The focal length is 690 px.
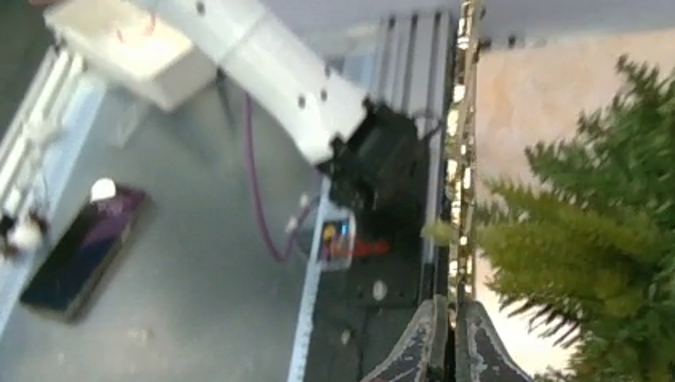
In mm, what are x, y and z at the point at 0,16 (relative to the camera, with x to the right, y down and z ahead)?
(-1198, -632, 2818)

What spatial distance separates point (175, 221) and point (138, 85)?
0.207 metres

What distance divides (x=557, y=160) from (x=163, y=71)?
645 millimetres

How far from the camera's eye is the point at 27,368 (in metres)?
0.763

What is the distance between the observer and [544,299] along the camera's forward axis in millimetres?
297

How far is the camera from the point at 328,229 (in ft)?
2.387

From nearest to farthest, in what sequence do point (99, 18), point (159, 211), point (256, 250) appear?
1. point (256, 250)
2. point (159, 211)
3. point (99, 18)

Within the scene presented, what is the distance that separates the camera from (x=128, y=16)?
3.254 ft

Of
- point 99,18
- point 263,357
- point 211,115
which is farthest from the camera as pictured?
point 99,18

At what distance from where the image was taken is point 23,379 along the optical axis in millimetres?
756

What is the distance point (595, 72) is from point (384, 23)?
28.7 cm

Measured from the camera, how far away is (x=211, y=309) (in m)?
0.724

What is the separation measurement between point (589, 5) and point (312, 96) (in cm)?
43.7

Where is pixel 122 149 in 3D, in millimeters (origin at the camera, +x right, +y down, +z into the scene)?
(-255, -50, 913)

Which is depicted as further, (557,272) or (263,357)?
(263,357)

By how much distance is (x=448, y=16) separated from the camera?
2.833 ft

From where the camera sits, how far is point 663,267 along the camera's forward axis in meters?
0.283

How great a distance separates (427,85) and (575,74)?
17.0 centimetres

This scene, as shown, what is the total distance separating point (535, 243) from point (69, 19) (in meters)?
0.905

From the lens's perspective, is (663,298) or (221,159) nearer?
(663,298)

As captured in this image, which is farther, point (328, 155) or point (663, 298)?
point (328, 155)

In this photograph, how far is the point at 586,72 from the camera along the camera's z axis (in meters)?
0.735

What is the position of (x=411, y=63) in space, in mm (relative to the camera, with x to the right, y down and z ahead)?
(92, -153, 837)
